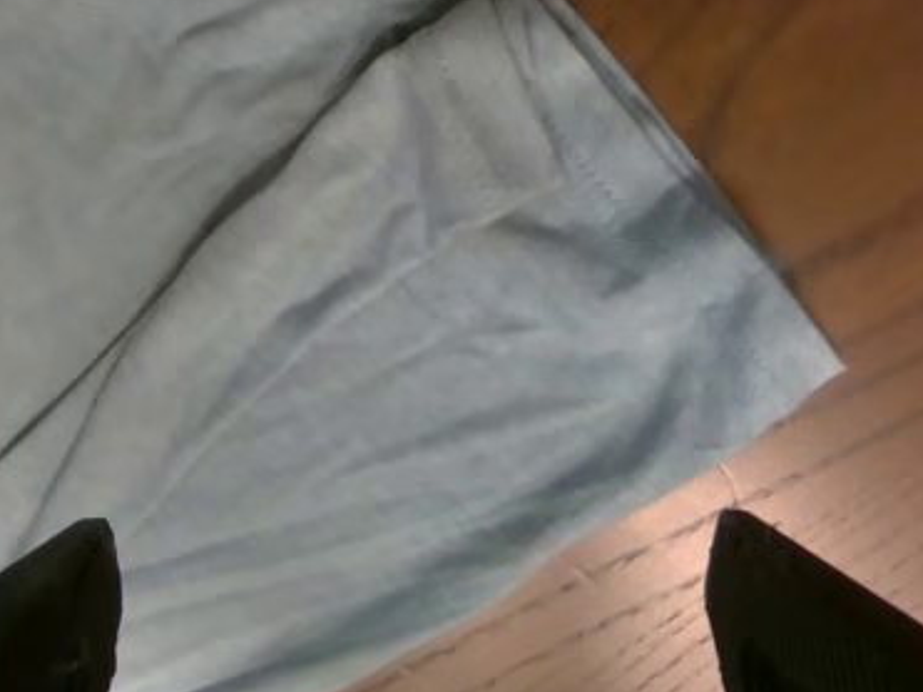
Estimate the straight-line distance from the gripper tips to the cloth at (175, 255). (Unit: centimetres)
14.8

